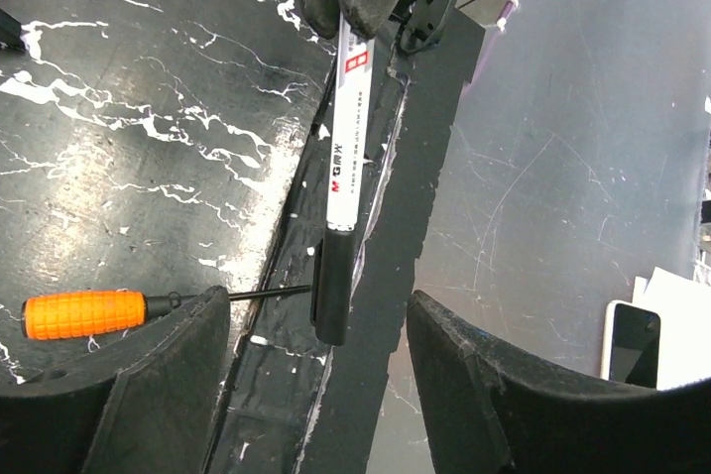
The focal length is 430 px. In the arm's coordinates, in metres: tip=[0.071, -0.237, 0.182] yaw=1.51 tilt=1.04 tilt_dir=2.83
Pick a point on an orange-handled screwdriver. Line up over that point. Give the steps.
Orange-handled screwdriver: at (86, 312)
Spot straight below the gripper: (315, 293)
Error right in the picture ~ -0.084 m
Error up in the picture ~ -0.013 m
Picture right, in the arm's axes = (cos(yaw), sin(yaw)) = (cos(1.51), sin(1.51)) = (0.061, 0.998)
Picture up, in the arm's axes = (-sin(yaw), cos(yaw)) = (-0.998, 0.061)
Move = error right * picture right + error up * picture up = -0.084 * (0.061, 0.998) + (-0.013) * (-0.998, 0.061) = (0.008, -0.085) m
New position = tip + move = (0.071, -0.237) + (0.008, -0.085) = (0.079, -0.322) m
Distance to move = sqrt(0.008**2 + (-0.085)**2) = 0.085 m
Lined up already (within 0.02 m)? 0.085 >= 0.02, so no
